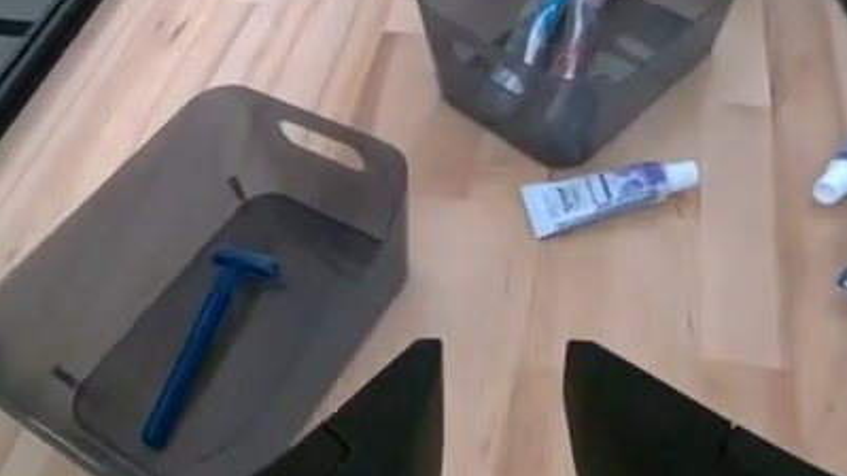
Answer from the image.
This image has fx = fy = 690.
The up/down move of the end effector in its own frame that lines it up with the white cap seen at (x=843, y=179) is 37 millimeters down.
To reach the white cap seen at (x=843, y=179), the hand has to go right.
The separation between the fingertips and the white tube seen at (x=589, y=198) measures 308 millimeters.
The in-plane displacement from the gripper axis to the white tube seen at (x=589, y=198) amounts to 73 millimeters to the right and 50 millimeters down.
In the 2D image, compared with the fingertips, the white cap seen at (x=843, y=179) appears higher.
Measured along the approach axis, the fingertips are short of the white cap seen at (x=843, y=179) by 288 millimeters.
